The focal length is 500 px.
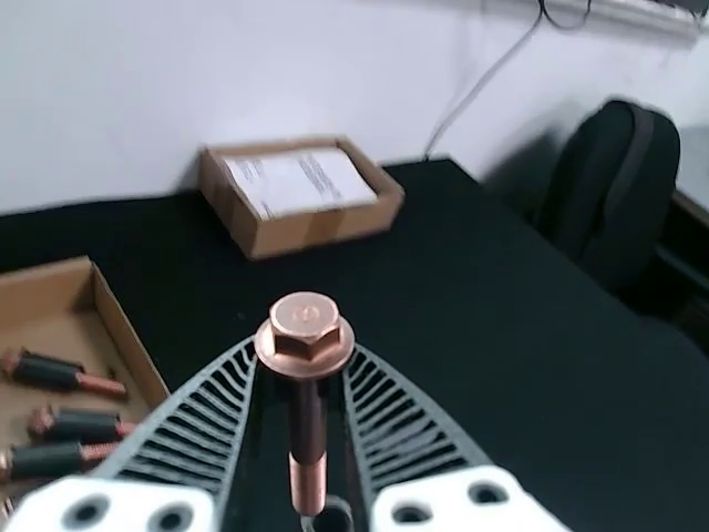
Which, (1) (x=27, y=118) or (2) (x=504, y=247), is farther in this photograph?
(2) (x=504, y=247)

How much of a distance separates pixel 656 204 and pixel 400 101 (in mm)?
814

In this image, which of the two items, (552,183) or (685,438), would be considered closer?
(685,438)

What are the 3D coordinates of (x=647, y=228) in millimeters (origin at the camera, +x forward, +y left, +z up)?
(1188, -714, 73)

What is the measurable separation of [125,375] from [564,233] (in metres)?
0.85

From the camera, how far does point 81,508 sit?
0.07 m

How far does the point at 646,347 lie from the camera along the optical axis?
0.60 m

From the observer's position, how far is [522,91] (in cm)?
89.4

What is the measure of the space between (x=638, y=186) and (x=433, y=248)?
73.2cm

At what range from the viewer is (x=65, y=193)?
437mm

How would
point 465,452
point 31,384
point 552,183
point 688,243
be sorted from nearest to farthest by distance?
point 465,452 → point 31,384 → point 552,183 → point 688,243

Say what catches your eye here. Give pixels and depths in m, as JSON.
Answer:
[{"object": "copper bolt", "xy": [305, 378], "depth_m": 0.107}, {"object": "black chair", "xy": [617, 194], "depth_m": 1.022}]

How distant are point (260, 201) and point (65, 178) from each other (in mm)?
165

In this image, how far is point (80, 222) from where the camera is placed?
43.0 centimetres

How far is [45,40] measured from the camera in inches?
13.99

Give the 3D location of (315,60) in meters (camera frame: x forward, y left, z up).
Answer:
(0.531, 0.030, 0.210)

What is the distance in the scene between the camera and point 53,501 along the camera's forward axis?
0.07 m

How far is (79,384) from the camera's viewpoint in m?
0.33
